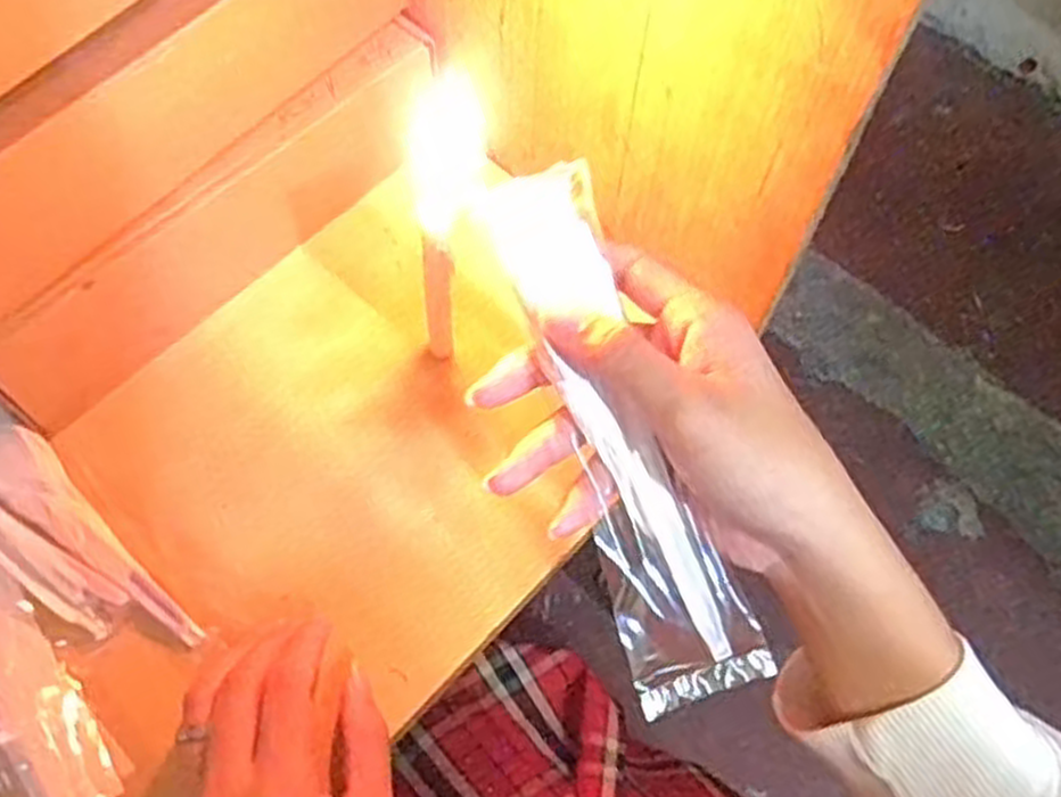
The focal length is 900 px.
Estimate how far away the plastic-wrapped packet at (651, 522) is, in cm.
31.8
